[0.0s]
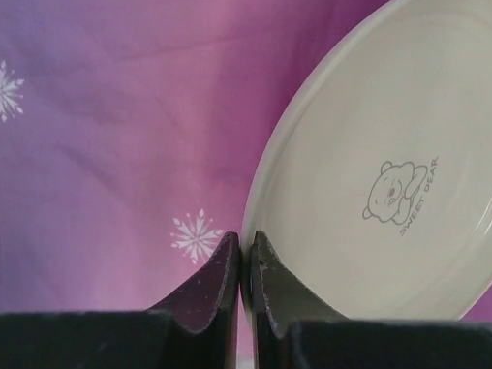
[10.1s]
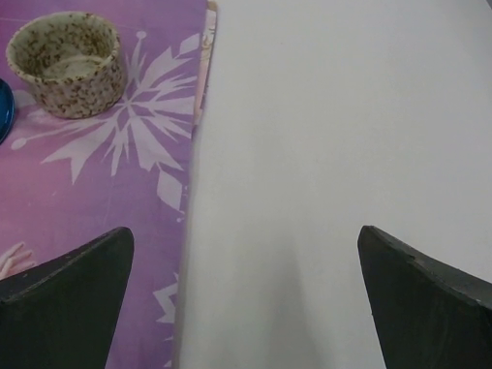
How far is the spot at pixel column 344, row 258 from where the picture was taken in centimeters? 22.7
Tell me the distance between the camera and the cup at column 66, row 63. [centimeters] 29.1
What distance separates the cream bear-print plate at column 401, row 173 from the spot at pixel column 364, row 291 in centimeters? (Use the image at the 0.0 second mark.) 6.2
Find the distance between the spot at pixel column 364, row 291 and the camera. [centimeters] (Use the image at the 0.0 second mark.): 18.6
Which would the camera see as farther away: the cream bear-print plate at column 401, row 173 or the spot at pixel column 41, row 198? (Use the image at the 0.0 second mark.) spot at pixel column 41, row 198
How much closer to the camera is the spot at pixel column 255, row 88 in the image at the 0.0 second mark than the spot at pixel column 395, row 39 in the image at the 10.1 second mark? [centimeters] 8.5
